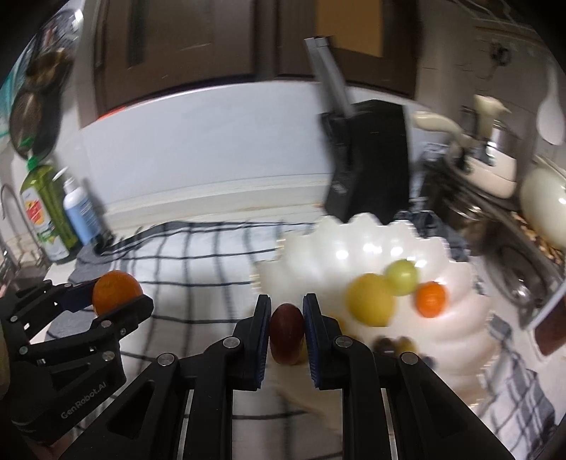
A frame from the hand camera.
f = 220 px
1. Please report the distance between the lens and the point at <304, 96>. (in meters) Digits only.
0.328
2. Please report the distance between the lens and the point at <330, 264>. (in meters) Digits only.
0.296
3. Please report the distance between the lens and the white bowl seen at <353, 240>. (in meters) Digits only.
0.302
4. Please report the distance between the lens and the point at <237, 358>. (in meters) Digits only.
0.071
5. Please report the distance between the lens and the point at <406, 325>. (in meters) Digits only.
0.232
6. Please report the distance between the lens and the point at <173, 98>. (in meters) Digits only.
0.281
